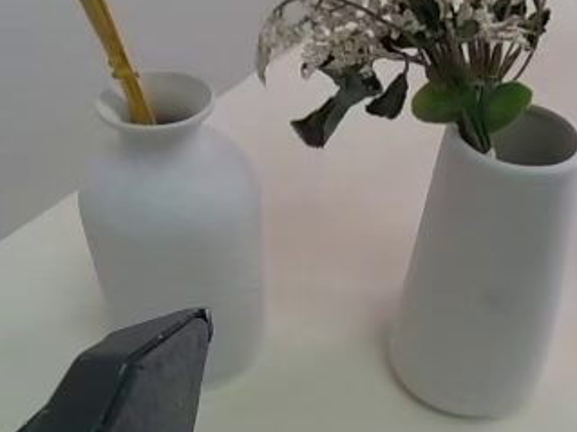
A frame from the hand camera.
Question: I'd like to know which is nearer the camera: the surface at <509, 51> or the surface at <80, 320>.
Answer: the surface at <509, 51>

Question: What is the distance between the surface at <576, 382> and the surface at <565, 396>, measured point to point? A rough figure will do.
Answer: roughly 1 cm

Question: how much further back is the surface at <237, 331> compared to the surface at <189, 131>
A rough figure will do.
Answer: roughly 5 cm

